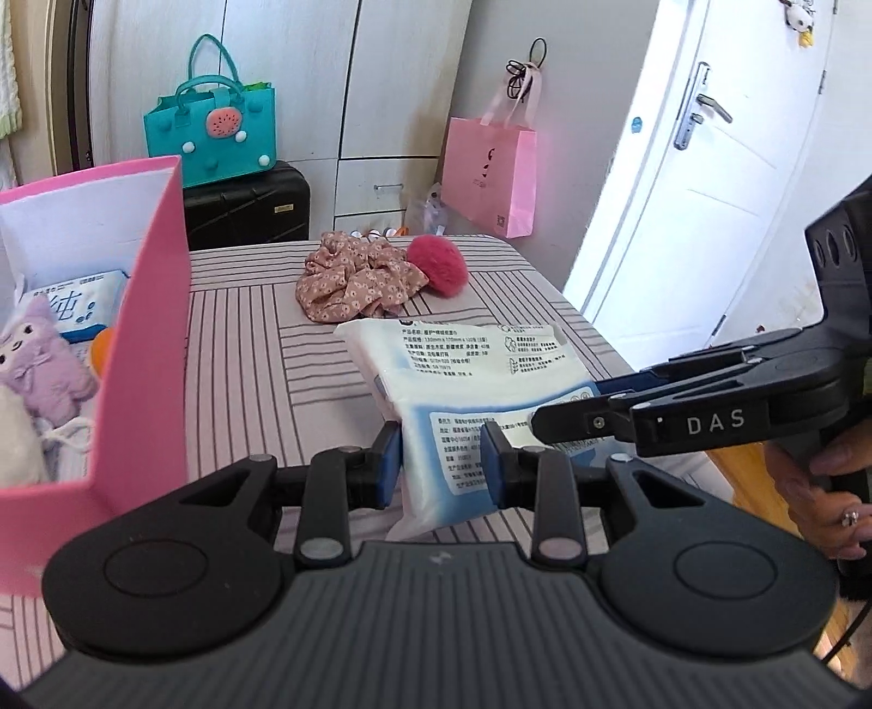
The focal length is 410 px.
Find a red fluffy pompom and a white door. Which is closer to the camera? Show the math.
Red fluffy pompom: at (439, 268), depth: about 34.6 cm
White door: at (698, 191), depth: about 83.2 cm
Compare the depths: 34.6 < 83.2
Answer: red fluffy pompom
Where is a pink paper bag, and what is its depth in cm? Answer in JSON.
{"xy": [488, 175], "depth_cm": 93.5}
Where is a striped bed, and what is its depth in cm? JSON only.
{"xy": [246, 355], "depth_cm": 26.3}
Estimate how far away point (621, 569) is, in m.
0.051
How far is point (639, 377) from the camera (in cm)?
20.8
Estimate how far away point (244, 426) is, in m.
0.220
